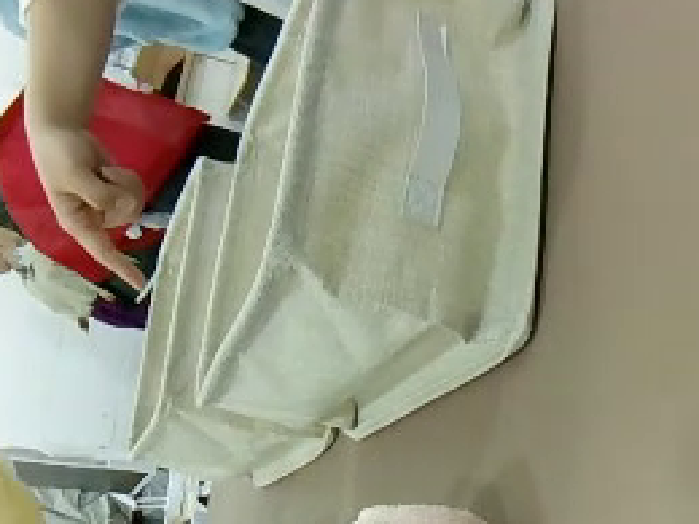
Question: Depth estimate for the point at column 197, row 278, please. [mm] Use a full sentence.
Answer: From the lens, the point at column 197, row 278 is about 734 mm away.

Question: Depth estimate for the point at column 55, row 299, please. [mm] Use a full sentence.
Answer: In camera coordinates, the point at column 55, row 299 has a depth of 4432 mm.

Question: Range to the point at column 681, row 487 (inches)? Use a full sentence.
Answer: The range from the camera to the point at column 681, row 487 is 13 in.

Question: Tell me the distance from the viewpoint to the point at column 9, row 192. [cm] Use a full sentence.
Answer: The z-distance from the camera to the point at column 9, row 192 is 290 cm.

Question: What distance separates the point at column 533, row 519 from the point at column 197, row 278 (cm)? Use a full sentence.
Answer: The point at column 533, row 519 and the point at column 197, row 278 sit about 38 cm from each other.

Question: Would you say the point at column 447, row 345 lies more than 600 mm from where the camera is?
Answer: no

